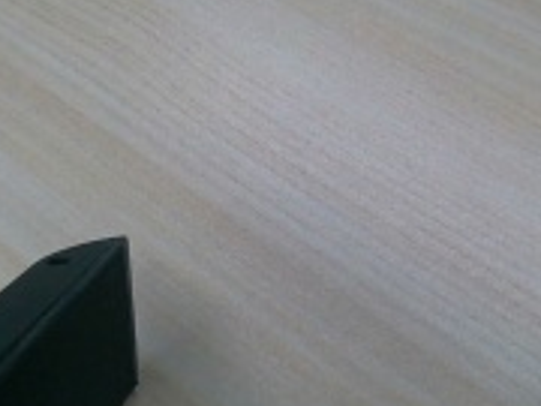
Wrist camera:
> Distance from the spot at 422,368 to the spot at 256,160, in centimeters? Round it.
5 centimeters.
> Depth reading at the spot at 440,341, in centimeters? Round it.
10 centimeters.
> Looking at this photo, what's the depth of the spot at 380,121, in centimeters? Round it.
12 centimeters.
